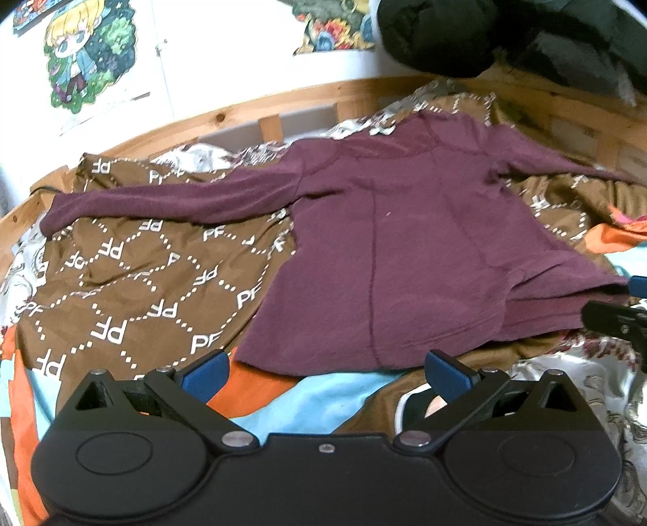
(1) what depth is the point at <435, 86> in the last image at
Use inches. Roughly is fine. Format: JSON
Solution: {"answer_in": 23}
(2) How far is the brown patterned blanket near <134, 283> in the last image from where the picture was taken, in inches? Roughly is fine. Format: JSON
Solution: {"answer_in": 12}
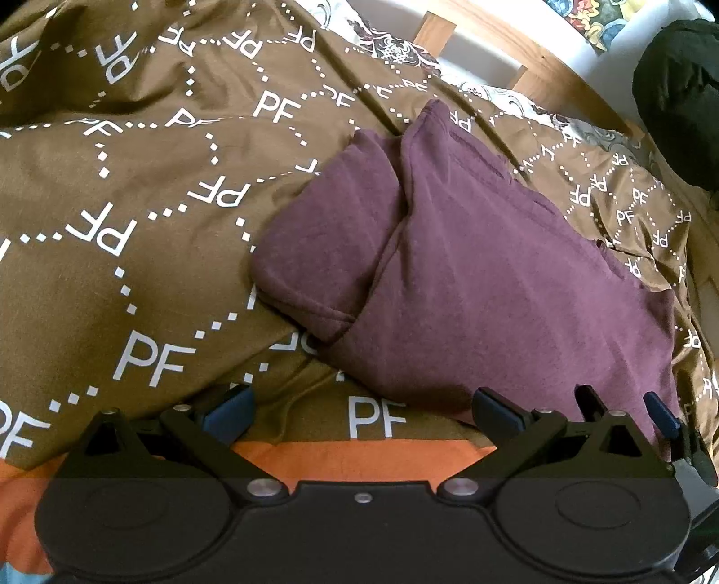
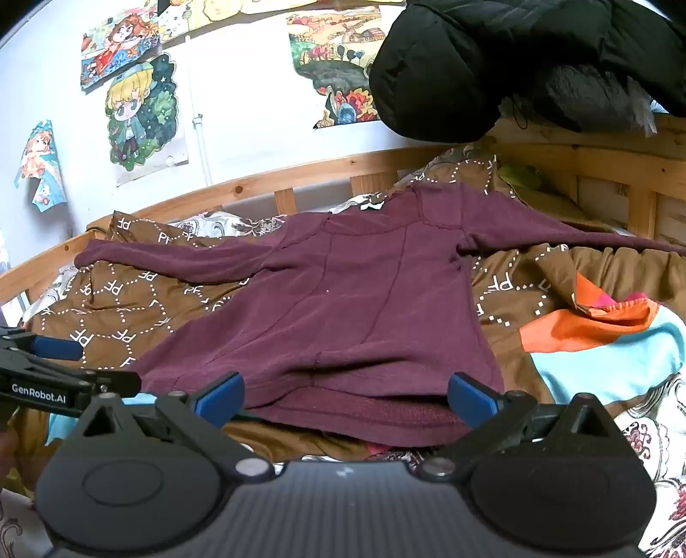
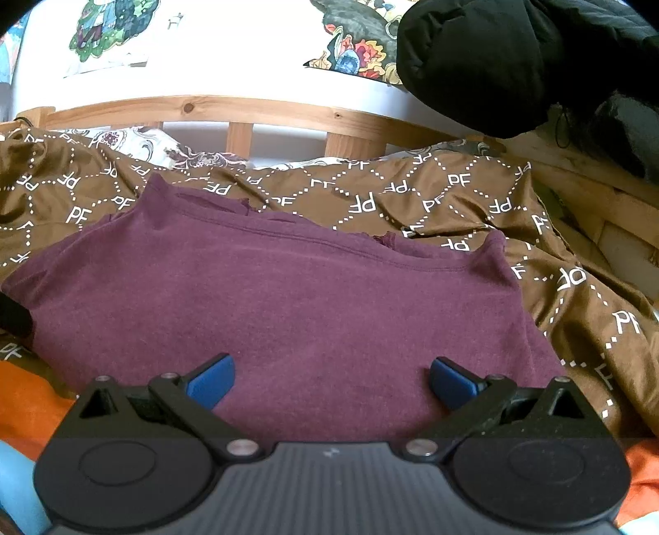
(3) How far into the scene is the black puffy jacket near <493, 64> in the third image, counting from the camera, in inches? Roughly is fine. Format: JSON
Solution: {"answer_in": 15}
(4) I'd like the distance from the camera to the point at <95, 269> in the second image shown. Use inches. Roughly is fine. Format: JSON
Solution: {"answer_in": 4}
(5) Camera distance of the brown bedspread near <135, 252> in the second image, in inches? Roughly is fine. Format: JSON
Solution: {"answer_in": 5}
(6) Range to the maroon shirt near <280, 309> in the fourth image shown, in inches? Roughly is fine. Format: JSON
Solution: {"answer_in": 8}
